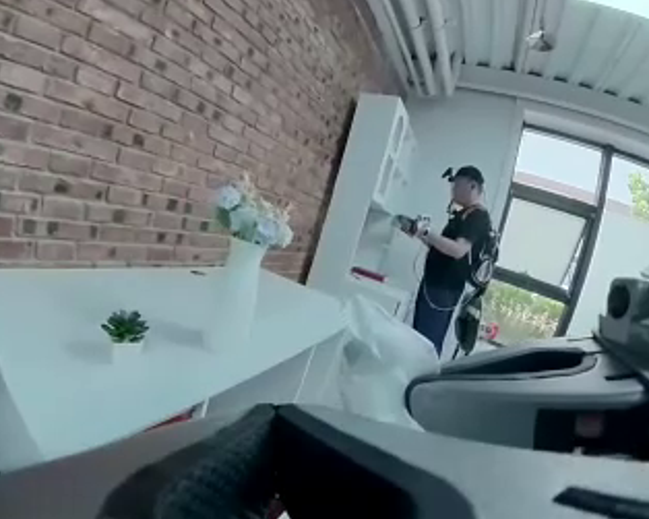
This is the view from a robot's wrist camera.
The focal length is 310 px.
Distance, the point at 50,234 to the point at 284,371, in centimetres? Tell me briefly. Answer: Straight line: 85.8 centimeters.
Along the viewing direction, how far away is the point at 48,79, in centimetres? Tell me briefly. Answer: That's 50.8 centimeters.
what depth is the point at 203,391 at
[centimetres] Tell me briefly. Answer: Somewhere near 46.3 centimeters.
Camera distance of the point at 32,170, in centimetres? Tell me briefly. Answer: Somewhere near 54.7 centimeters.
